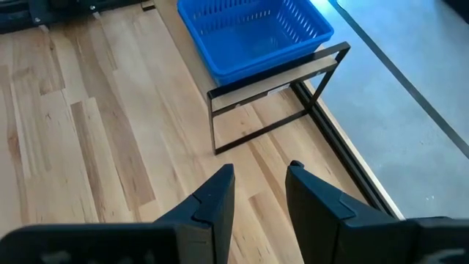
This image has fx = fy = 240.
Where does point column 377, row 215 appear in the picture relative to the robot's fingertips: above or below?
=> below
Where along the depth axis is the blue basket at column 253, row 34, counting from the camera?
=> about 35.0 cm
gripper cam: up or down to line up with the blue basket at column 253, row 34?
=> up
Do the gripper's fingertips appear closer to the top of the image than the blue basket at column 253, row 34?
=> no
